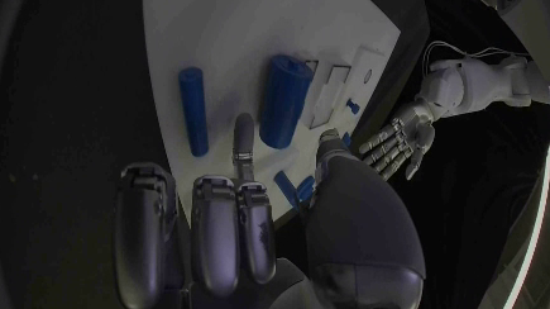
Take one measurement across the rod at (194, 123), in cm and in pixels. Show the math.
True size ≈ 5.1 cm
Edges: (189, 67), (197, 155)
Size in the image = √((197 - 189)² + (155 - 67)²) = 88 px
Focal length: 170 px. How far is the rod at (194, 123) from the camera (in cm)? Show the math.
Distance from the camera = focal length · true size / size in the image = 170 · 5.1 / 88 = 9.9 cm
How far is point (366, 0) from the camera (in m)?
0.143
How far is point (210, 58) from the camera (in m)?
0.097
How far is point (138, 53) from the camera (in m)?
0.068
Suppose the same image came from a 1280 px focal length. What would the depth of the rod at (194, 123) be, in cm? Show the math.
Distance from the camera = focal length · true size / size in the image = 1280 · 5.1 / 88 = 74.2 cm
